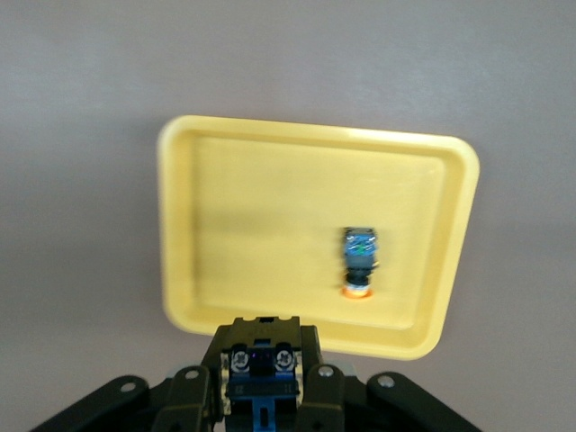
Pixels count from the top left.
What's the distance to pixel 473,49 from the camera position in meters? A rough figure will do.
0.34
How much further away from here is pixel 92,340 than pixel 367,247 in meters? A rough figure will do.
0.11
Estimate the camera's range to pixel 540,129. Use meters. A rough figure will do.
0.35
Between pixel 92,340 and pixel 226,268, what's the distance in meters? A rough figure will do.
0.24
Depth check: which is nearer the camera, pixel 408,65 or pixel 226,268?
pixel 408,65
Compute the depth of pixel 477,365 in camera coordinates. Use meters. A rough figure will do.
0.44
